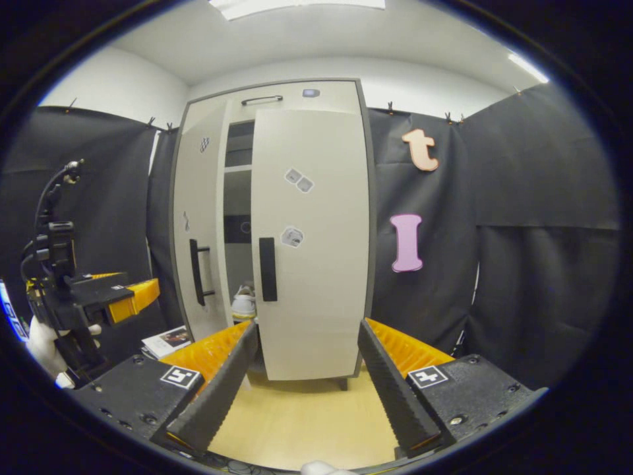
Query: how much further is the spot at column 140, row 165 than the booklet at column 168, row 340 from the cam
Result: 216mm
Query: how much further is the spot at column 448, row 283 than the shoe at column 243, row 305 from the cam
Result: 457mm
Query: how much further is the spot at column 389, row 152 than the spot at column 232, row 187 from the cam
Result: 267mm
